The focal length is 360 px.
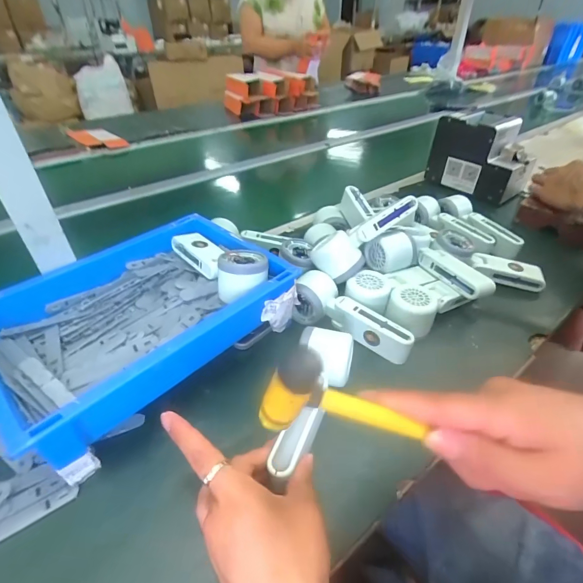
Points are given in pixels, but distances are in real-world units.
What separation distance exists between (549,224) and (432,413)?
0.604 m

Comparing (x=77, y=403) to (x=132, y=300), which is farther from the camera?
(x=132, y=300)

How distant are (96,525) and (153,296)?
229mm

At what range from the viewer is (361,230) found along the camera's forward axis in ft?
1.567

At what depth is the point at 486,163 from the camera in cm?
73.5

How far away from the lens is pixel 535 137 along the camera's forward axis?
117.6 cm

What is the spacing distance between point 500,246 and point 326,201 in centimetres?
191.0

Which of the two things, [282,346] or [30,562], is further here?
[282,346]

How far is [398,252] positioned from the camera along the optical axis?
1.642 feet

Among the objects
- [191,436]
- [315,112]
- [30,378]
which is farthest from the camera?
[315,112]

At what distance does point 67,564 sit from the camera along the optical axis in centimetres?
27.9

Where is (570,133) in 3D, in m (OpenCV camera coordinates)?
(0.901, -0.511, 1.170)

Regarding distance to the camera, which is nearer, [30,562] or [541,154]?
[30,562]

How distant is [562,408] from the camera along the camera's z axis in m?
0.217

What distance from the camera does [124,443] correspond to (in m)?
0.346

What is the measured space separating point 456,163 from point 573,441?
705 mm

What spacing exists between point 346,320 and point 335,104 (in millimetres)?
1347

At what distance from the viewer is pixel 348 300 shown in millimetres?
443

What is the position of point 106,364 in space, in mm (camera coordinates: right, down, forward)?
(-182, 72, 355)

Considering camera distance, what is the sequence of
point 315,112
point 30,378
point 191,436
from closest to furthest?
point 191,436 → point 30,378 → point 315,112

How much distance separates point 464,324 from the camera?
1.568 ft

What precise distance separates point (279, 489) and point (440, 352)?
0.890 ft

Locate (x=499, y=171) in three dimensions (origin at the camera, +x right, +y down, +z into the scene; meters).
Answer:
(0.419, -0.241, 0.730)
